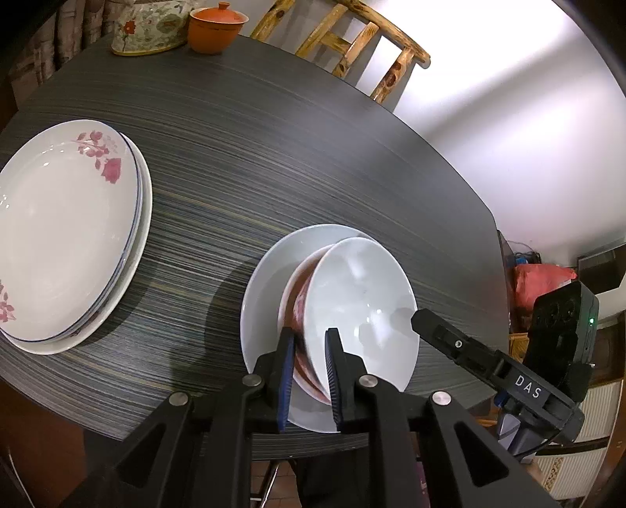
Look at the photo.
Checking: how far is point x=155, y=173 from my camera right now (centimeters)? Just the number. 16.9
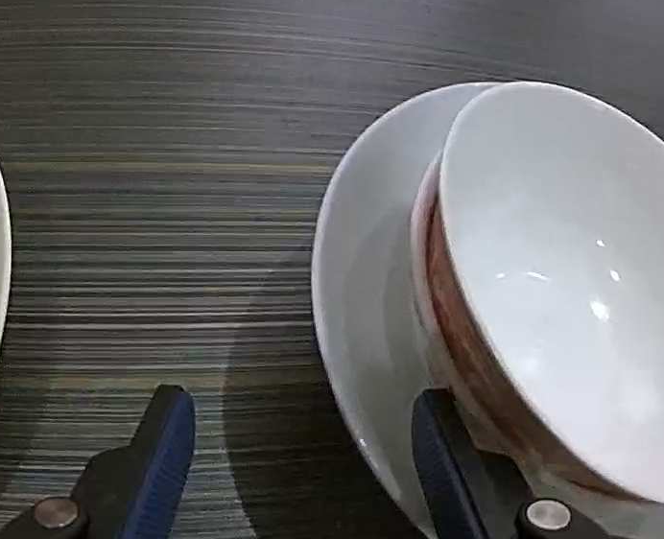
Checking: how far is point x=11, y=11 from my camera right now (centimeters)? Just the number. 21.5
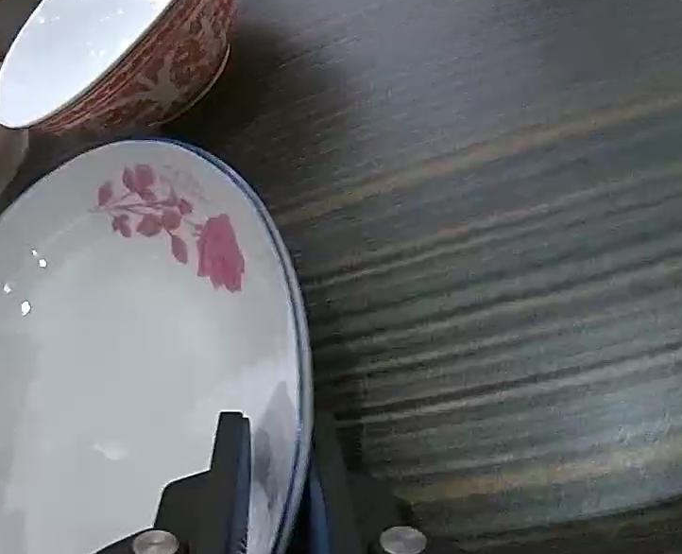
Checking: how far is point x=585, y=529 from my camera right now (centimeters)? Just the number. 9.7
